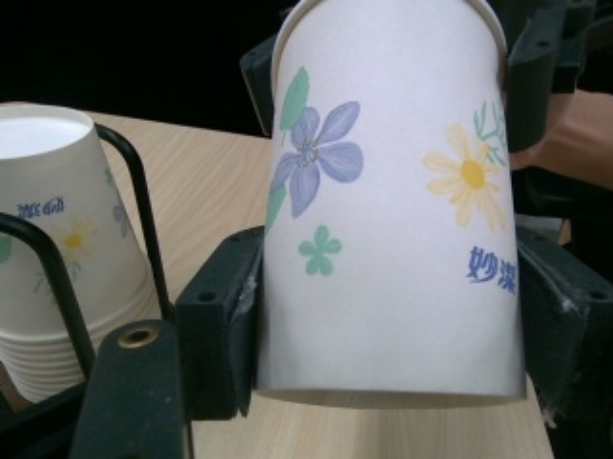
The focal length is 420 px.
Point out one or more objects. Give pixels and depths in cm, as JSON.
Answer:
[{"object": "cup", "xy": [387, 201], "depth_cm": 6.6}]

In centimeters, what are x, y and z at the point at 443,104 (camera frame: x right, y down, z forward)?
(2.4, -2.2, 7.0)

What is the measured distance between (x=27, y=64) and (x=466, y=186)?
1.44 metres

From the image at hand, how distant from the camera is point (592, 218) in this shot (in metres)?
0.35

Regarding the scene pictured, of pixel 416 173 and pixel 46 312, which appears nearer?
pixel 416 173

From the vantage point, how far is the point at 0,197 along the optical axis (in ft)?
0.50

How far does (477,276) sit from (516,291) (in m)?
0.01

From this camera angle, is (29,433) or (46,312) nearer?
(29,433)

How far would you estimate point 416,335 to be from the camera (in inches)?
2.39

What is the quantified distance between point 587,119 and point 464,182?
0.30m

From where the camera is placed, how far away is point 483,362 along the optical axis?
62mm

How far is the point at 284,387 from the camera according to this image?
0.07m

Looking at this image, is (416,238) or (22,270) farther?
(22,270)

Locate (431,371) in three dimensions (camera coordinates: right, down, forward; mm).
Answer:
(18, 21, 60)

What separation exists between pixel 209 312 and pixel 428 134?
0.148 ft

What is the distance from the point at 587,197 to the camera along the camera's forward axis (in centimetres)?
35.3

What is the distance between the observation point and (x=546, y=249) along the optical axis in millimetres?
77

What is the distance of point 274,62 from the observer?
9.3 centimetres
